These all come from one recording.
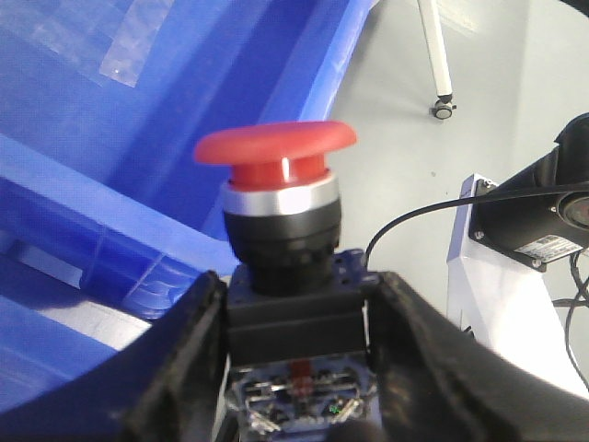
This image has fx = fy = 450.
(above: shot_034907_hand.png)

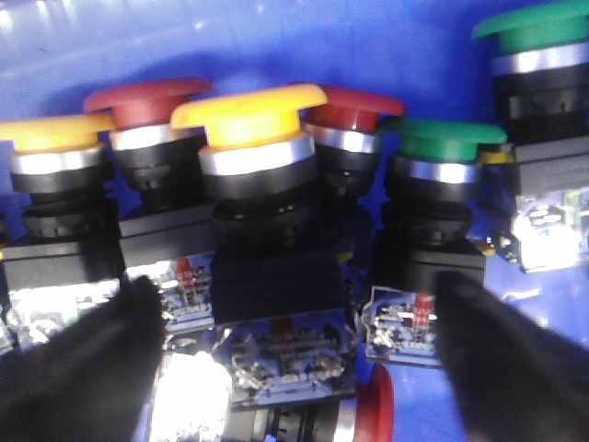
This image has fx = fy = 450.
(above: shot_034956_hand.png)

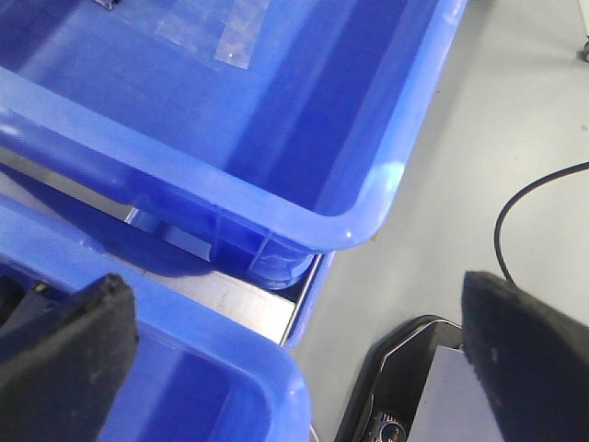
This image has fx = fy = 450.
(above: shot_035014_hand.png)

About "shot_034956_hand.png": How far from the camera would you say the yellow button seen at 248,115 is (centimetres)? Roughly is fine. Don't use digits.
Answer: ten centimetres
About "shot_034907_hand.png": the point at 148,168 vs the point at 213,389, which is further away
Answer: the point at 148,168
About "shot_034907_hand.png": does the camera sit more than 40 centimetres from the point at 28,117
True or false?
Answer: false
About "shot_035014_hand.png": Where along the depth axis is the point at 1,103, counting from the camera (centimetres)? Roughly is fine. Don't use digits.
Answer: seventeen centimetres
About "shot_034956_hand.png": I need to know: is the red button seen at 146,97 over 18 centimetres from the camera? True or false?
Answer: false
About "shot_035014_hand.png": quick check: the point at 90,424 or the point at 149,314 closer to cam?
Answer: the point at 90,424
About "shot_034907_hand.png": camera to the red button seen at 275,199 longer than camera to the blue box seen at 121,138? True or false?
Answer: false
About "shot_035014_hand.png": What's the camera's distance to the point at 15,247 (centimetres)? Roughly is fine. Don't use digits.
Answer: sixteen centimetres
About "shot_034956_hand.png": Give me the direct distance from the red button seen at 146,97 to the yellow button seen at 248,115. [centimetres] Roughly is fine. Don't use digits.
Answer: four centimetres
